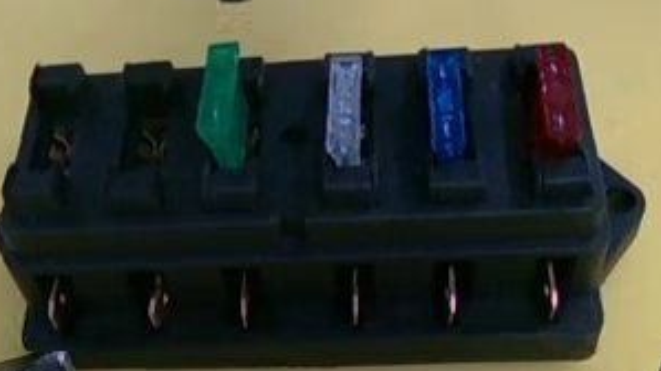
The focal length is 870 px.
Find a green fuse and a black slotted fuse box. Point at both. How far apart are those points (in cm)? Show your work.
Green fuse: at (222, 126), depth: about 12.8 cm
Black slotted fuse box: at (235, 210), depth: about 13.0 cm
Offset across the image: about 1.2 cm
Depth offset = 13.0 - 12.8 = 0.2 cm
Straight-line distance = sqrt(offset across the image^2 + depth offset^2) = sqrt(1.2^2 + 0.2^2) = 1.2 cm
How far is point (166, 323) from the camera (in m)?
0.143
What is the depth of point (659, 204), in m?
0.155
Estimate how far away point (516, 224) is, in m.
0.127
